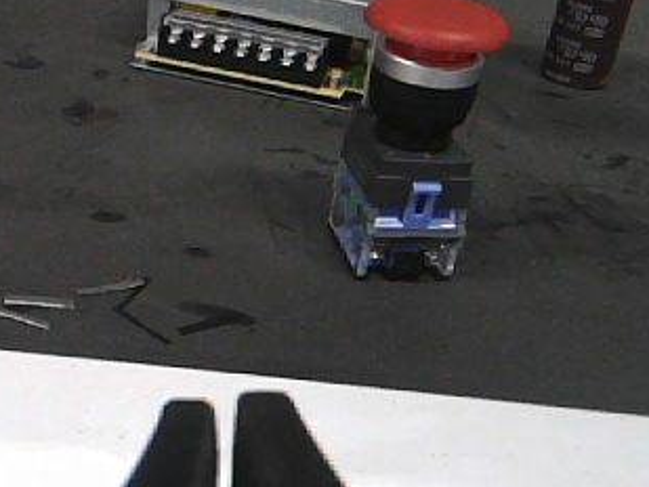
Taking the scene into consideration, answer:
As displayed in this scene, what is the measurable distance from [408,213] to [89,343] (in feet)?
0.316

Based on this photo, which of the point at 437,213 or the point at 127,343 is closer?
the point at 127,343

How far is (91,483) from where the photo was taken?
0.188 metres

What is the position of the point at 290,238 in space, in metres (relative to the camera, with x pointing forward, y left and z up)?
(0.319, 0.010, 0.002)

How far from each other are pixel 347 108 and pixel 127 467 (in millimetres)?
243

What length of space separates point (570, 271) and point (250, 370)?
0.388 feet

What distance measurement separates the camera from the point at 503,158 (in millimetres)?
395

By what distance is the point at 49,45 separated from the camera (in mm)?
427

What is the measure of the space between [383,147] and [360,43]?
0.455 feet

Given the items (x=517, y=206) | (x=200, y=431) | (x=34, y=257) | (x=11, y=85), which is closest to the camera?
(x=200, y=431)

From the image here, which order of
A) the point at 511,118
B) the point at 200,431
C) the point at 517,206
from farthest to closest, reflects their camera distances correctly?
1. the point at 511,118
2. the point at 517,206
3. the point at 200,431

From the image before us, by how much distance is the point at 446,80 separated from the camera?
277mm

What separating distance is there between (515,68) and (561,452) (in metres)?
0.301

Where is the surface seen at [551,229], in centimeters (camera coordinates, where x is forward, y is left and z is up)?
(35.0, -7.4, 0.5)

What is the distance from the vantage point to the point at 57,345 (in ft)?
0.831

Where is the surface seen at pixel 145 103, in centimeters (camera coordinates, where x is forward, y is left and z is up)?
(38.8, 6.8, 5.3)

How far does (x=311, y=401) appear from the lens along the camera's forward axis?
0.215 meters

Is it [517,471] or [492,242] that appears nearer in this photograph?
[517,471]

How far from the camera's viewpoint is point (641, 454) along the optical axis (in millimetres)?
219

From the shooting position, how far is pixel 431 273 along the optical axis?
1.029 ft

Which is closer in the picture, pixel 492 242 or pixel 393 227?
pixel 393 227

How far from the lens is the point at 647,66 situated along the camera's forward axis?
513 mm

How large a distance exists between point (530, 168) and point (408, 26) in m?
0.133
